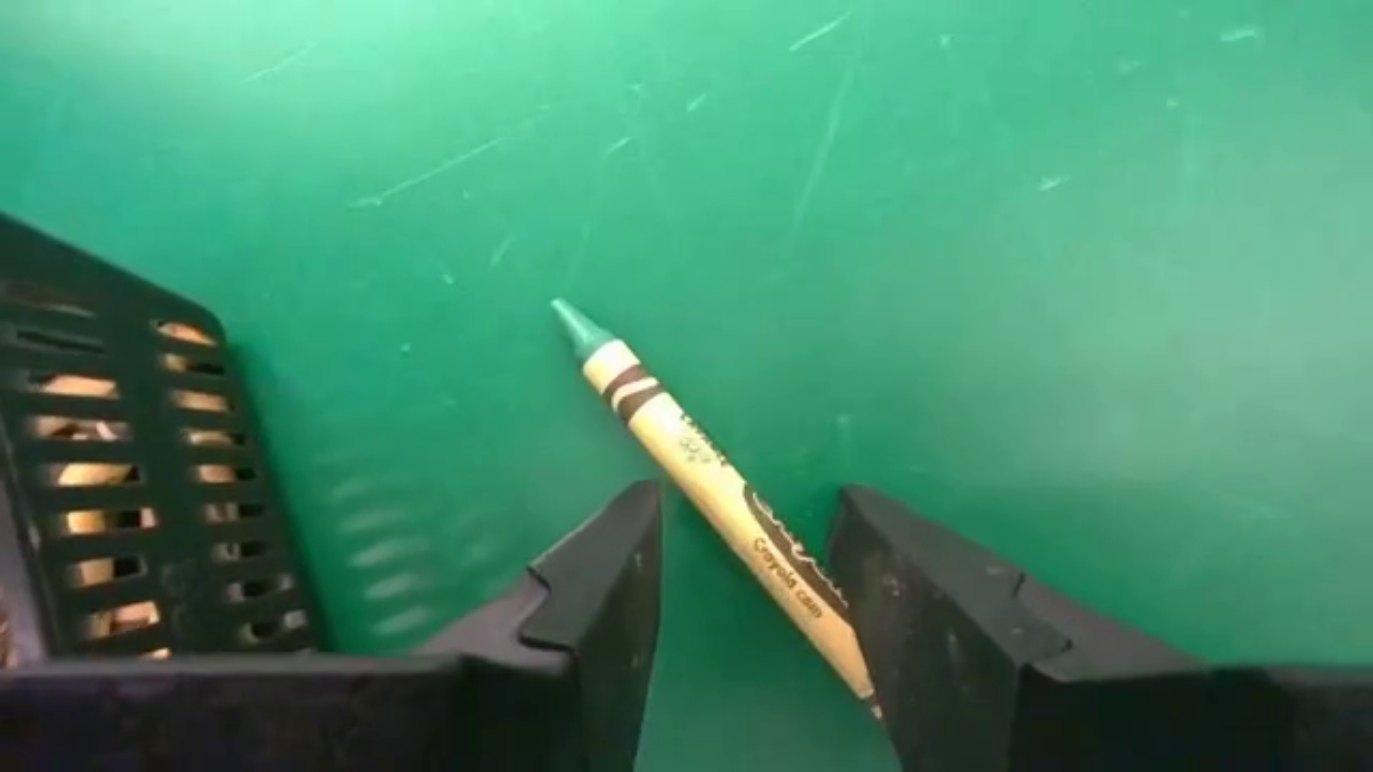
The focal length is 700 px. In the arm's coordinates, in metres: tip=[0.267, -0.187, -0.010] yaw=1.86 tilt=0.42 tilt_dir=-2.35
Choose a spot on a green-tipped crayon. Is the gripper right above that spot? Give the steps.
Green-tipped crayon: at (687, 438)
Spot straight below the gripper: (756, 513)
Gap right in the image ≈ -0.010 m
Gap up in the image ≈ 0.012 m
Image right, in the arm's axes = (cos(yaw), sin(yaw)) = (cos(1.86), sin(1.86)) = (-0.285, 0.958)
Image up, in the arm's axes = (-sin(yaw), cos(yaw)) = (-0.958, -0.285)
Move = gap right × image right + gap up × image up = -0.010 × (-0.285, 0.958) + 0.012 × (-0.958, -0.285) = (-0.009, -0.013) m
Target = tip + move = (0.267, -0.187) + (-0.009, -0.013) = (0.258, -0.200) m
Length of the move = √((-0.009)² + (-0.013)²) = 0.016 m
Lined up (within 0.02 m)? 0.016 < 0.02, so yes
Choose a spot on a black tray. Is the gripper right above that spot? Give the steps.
Black tray: at (129, 494)
Spot straight below the gripper: (756, 513)
Gap right in the image ≈ -0.088 m
Gap up in the image ≈ 0.004 m
Image right, in the arm's axes = (cos(yaw), sin(yaw)) = (cos(1.86), sin(1.86)) = (-0.285, 0.958)
Image up, in the arm's axes = (-sin(yaw), cos(yaw)) = (-0.958, -0.285)
Move = gap right × image right + gap up × image up = -0.088 × (-0.285, 0.958) + 0.004 × (-0.958, -0.285) = (0.021, -0.085) m
Target = tip + move = (0.267, -0.187) + (0.021, -0.085) = (0.288, -0.272) m
Length of the move = √(0.021² + (-0.085)²) = 0.088 m
Lined up (within 0.02 m)? 0.088 ≥ 0.02, so no
